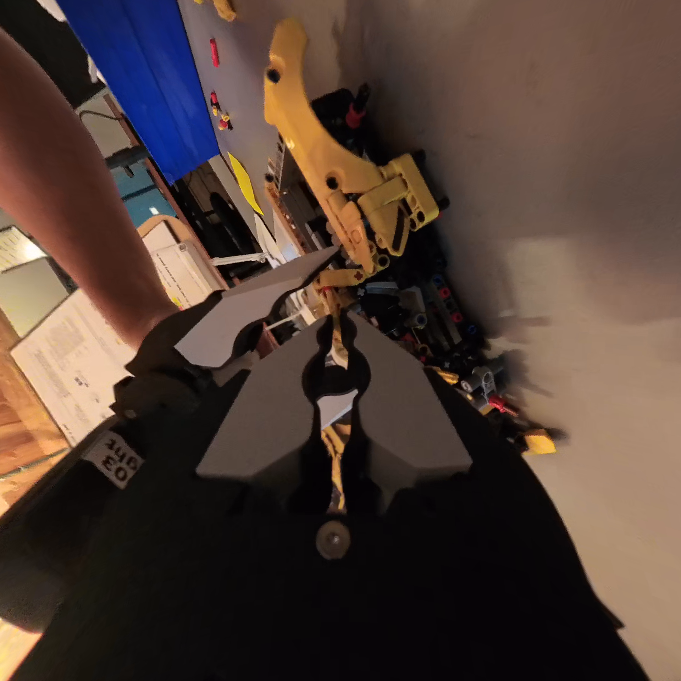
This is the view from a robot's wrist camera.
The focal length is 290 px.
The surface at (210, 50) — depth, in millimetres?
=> 283 mm.
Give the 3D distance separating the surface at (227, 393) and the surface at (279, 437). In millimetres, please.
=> 24 mm.
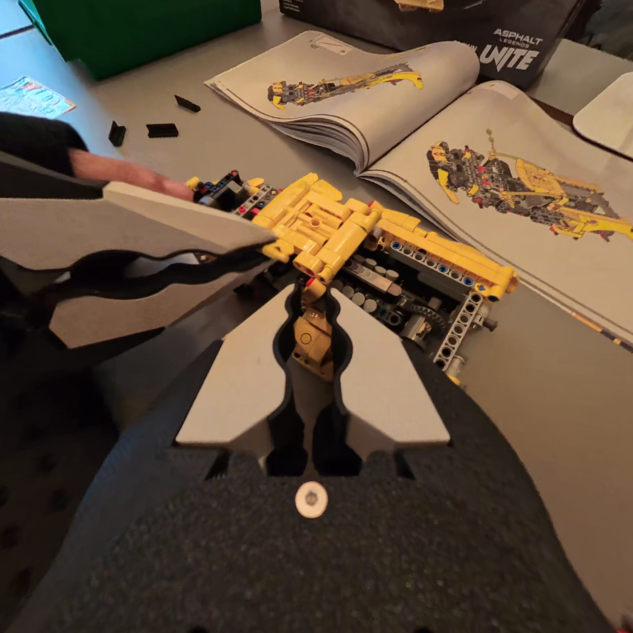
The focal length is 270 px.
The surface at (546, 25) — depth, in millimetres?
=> 268 mm.
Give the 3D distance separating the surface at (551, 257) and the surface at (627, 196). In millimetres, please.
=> 111 mm.
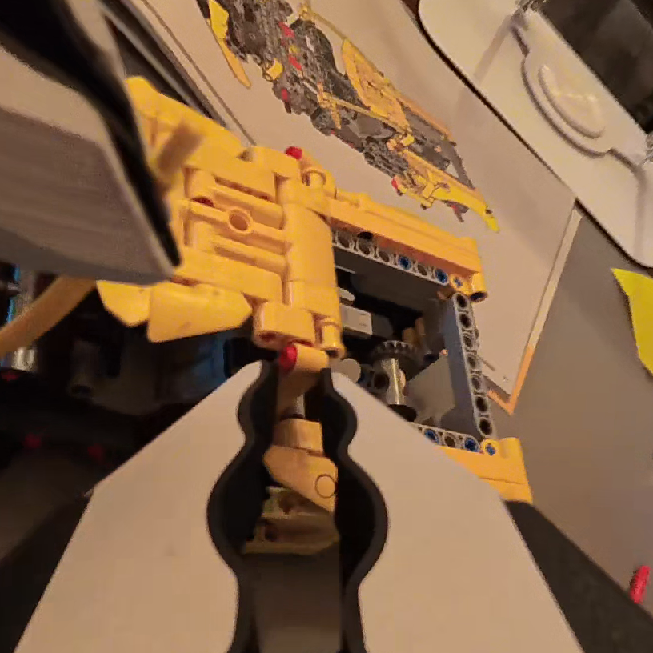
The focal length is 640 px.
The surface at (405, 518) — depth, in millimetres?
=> 89 mm.
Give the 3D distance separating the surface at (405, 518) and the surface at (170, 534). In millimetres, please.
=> 33 mm.
